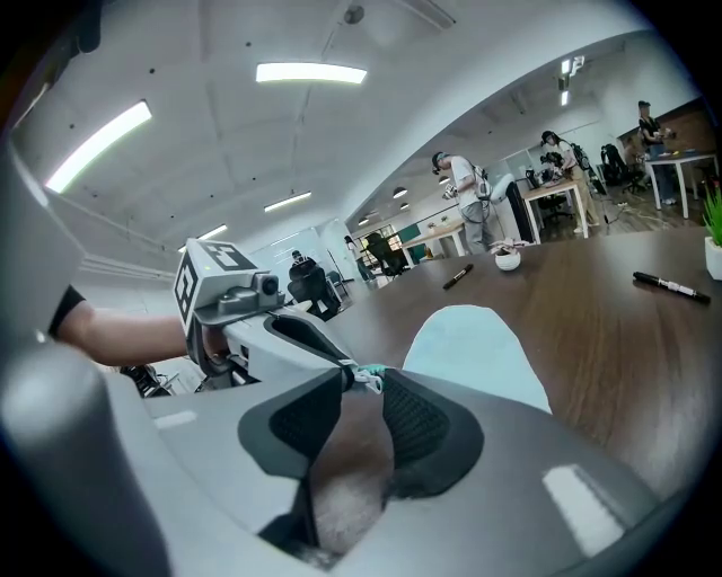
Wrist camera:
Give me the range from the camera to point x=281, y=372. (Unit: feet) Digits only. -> 0.3
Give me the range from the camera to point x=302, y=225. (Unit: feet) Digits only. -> 15.4
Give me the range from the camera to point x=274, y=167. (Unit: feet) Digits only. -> 10.3
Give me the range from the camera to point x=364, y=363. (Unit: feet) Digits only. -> 1.0
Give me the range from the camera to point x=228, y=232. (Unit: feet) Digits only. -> 12.5
